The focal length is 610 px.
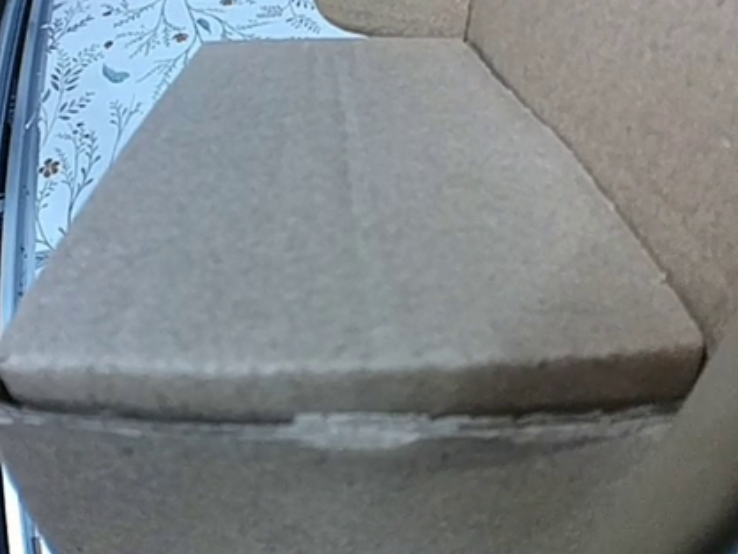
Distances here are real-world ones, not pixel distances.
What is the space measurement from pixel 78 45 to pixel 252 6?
0.141 m

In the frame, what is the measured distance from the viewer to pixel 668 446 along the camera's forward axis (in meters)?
0.045

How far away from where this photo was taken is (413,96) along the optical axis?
0.284 ft

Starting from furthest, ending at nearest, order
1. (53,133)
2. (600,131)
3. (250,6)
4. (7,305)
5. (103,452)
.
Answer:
(250,6)
(53,133)
(7,305)
(600,131)
(103,452)

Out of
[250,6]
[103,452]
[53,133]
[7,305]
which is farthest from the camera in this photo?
[250,6]

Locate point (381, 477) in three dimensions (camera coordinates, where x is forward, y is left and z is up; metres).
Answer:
(0.042, -0.001, -0.014)

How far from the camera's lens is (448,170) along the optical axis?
0.065 metres

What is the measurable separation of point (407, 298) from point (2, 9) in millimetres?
543

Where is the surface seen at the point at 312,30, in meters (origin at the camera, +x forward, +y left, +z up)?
(0.426, 0.041, 0.184)

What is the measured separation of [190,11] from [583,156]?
444 mm

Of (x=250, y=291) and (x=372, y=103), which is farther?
(x=372, y=103)

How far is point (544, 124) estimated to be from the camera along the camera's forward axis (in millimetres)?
79

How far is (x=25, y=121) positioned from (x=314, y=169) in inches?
15.23

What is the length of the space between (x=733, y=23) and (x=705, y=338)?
26 millimetres

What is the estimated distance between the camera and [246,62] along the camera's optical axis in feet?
0.327

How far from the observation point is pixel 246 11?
0.434 metres

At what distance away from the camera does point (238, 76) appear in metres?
0.092

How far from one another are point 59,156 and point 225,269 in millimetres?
360

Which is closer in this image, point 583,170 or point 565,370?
point 565,370

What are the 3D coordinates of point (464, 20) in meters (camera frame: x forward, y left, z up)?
(0.130, -0.023, 0.059)

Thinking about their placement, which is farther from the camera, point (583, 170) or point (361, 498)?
point (583, 170)

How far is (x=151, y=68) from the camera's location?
1.292 feet

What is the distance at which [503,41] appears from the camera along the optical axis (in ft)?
0.329
